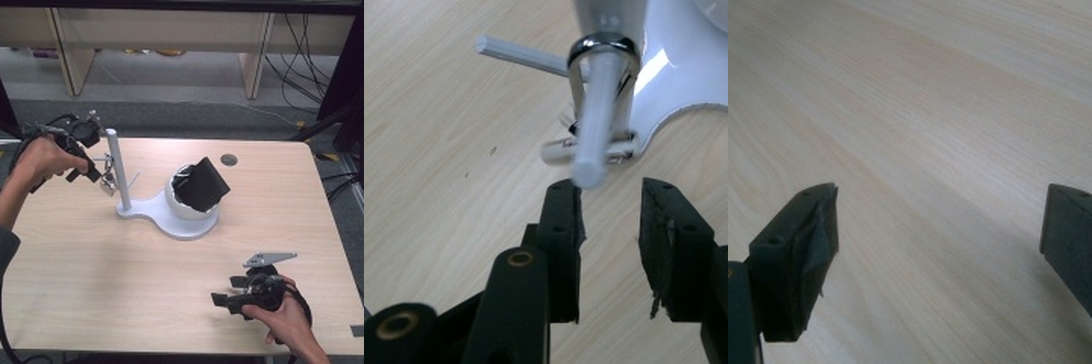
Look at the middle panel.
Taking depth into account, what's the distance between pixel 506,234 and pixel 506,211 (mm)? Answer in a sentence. The direct distance between pixel 506,234 and pixel 506,211 works out to 20 millimeters.
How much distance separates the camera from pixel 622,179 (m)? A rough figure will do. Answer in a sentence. Measured from the camera, pixel 622,179 is 0.28 meters away.
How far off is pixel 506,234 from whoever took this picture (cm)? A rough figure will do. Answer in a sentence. Pixel 506,234 has a depth from the camera of 30 centimeters.
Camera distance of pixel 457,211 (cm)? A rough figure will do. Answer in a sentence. Measured from the camera, pixel 457,211 is 31 centimeters away.
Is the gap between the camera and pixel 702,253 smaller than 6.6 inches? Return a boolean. true
